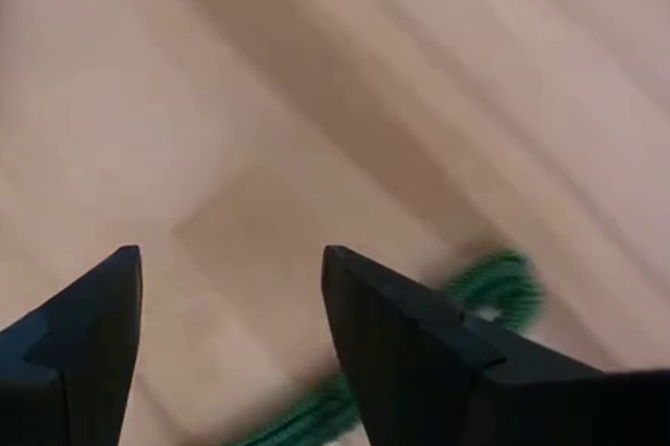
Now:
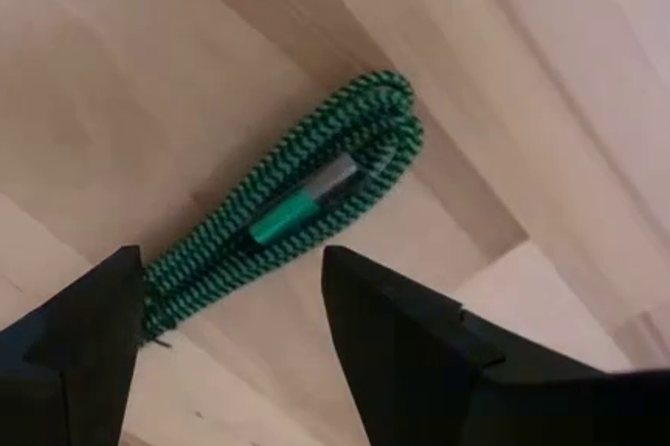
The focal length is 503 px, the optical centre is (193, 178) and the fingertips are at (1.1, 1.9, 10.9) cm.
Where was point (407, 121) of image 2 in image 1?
[529, 284]
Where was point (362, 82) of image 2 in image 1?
[492, 254]
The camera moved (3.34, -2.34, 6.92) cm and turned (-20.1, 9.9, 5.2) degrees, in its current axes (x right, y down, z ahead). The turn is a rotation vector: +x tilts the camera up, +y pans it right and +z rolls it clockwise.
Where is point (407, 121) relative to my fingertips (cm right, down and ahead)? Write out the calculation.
Match in image 1: (529, 284)
Lens distortion: small
With the camera's turn undone = (529, 284) rotated by (20.1, -9.9, -5.2) degrees = (414, 79)
Disparity in y = 79 - 121 = -42 px
Pixels from centre = 79 - 178 = -99 px
Depth = (focal length * move down - pixels from centre * move ahead) / disparity = (503 * (-2.34) - (-99) * 6.92) / (-42) = (-1177.02 - (-685.08)) / (-42) = -491.94 / (-42) = 11.7 cm
Right of the camera = (x - centre x) * depth / focal length = (407 - 193) * 11.7 / 503 = 5.0 cm
Down from the camera = (y - centre y) * depth / focal length = (121 - 178) * 11.7 / 503 = -1.3 cm
From the fingertips = (right, down, depth) - fingertips = (5.0, -1.3, 11.7) - (1.1, 1.9, 10.9) = (3.9, -3.2, 0.8) cm
If I closed now, would that point be between the fingertips? no
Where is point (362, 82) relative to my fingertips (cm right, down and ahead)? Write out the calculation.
Match in image 1: (492, 254)
Lens distortion: small
With the camera's turn undone = (492, 254) rotated by (20.1, -9.9, -5.2) degrees = (385, 54)
Disparity in y = 54 - 82 = -28 px
Pixels from centre = 54 - 178 = -124 px
Depth = (focal length * move down - pixels from centre * move ahead) / disparity = (503 * (-2.34) - (-124) * 6.92) / (-28) = (-1177.02 - (-858.08)) / (-28) = -318.94 / (-28) = 11.4 cm
Right of the camera = (x - centre x) * depth / focal length = (362 - 193) * 11.4 / 503 = 3.8 cm
Down from the camera = (y - centre y) * depth / focal length = (82 - 178) * 11.4 / 503 = -2.2 cm
From the fingertips = (right, down, depth) - fingertips = (3.8, -2.2, 11.4) - (1.1, 1.9, 10.9) = (2.7, -4.1, 0.5) cm
If I closed now, would that point be between the fingertips? no
